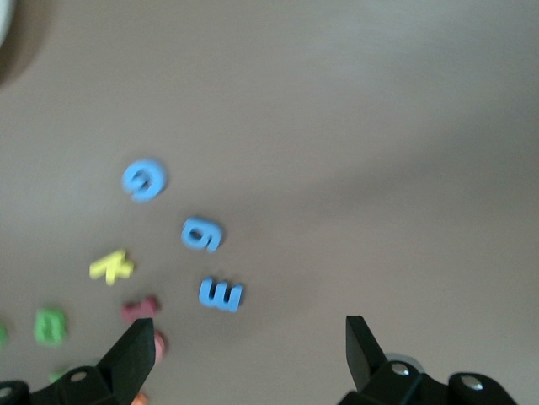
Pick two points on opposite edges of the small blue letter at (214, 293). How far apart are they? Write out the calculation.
Real span ≈ 3.8 cm
Endpoints: (199, 290), (240, 299)
Span in the image = √((240 - 199)² + (299 - 290)²) = 42 px
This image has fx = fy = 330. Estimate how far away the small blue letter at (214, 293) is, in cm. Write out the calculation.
Distance from the camera = focal length × real span / span in the image = 330 × 3.8 / 42 = 29.9 cm
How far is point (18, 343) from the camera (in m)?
0.32
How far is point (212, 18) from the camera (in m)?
0.25
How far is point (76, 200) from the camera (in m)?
0.28
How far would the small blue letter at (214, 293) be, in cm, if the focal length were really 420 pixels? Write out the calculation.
Distance from the camera = focal length × real span / span in the image = 420 × 3.8 / 42 = 38.0 cm
